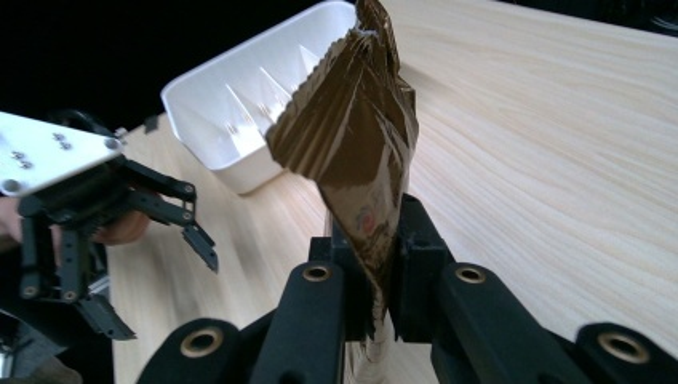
Euclidean distance the crumpled bag at (x=357, y=151) to the tray at (x=247, y=96): 40.7 cm.
closest to lens, the crumpled bag at (x=357, y=151) or the tray at (x=247, y=96): The crumpled bag.
the spot at (x=98, y=231) depth value: 28.0 cm.
